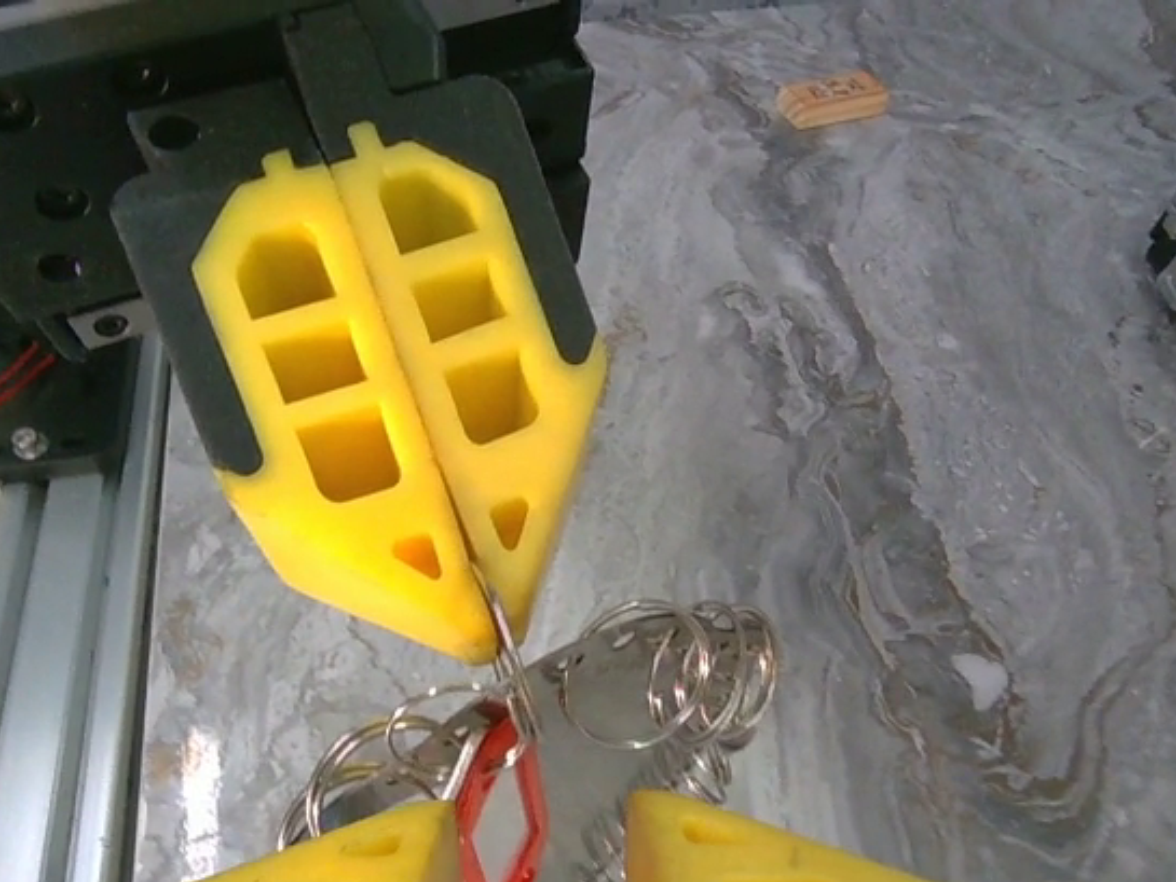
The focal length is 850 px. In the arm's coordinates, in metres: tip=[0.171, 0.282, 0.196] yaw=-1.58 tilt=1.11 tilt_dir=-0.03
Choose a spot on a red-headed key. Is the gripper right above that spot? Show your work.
Red-headed key: at (501, 831)
Where the gripper would land: below the image
Error right in the image ≈ -0.006 m
Error up in the image ≈ 0.053 m
Image right, in the arm's axes = (cos(yaw), sin(yaw)) = (cos(-1.58), sin(-1.58)) = (-0.009, -1.000)
Image up, in the arm's axes = (-sin(yaw), cos(yaw)) = (1.000, -0.009)
Move = error right × image right + error up × image up = -0.006 × (-0.009, -1.000) + 0.053 × (1.000, -0.009) = (0.053, 0.006) m
Target = tip + move = (0.171, 0.282) + (0.053, 0.006) = (0.224, 0.288) m
Length of the move = √(0.053² + 0.006²) = 0.053 m
Lined up (within 0.02 m)? 0.053 ≥ 0.02, so no
